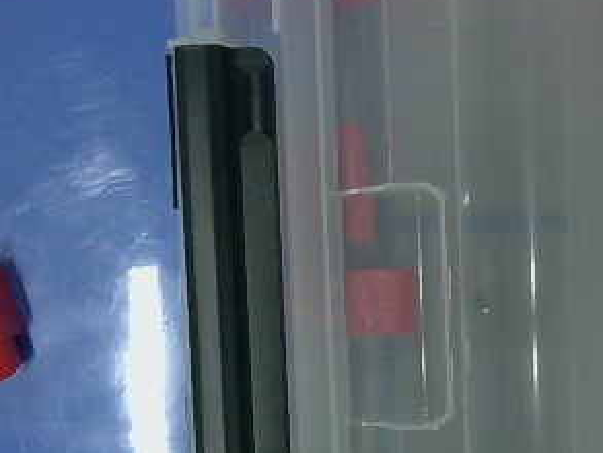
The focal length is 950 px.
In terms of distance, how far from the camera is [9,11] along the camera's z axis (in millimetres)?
491

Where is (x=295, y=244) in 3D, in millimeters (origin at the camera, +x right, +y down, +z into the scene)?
(-2, 6, 326)

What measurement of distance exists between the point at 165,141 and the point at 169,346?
4.09 inches

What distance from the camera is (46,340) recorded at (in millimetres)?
490

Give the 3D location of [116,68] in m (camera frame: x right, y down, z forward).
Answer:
(-0.092, -0.078, 0.489)

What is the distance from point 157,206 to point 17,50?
10.3 centimetres

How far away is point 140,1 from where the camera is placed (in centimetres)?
48.7

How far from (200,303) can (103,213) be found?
192 millimetres

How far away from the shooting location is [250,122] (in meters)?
0.315

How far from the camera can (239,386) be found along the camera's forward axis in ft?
1.022

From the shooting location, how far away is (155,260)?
0.487 meters

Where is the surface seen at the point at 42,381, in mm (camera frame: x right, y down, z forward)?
(-132, 80, 490)

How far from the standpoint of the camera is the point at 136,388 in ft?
1.598

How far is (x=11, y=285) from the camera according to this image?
0.491 meters

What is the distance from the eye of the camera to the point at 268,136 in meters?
0.317

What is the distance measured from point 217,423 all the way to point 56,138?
230mm
